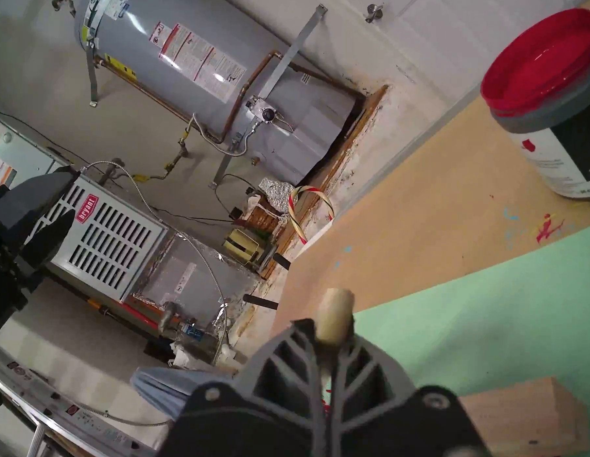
What's the z-distance of pixel column 245, row 414 from the camera?
About 7 cm
Checking: how far is pixel column 43, row 409 from my camera right now?
About 84 cm
Which one is deeper in the image, pixel column 94, row 226 or pixel column 388, row 411?
Pixel column 94, row 226
Is the camera more than 5 cm away from pixel column 584, row 100?
Yes
Quick check: how far is pixel column 43, row 409 from pixel column 182, row 253?
About 80 cm
i need the depth for pixel column 528, row 278
About 15 cm
camera to pixel column 182, row 253 distance pls
About 145 cm
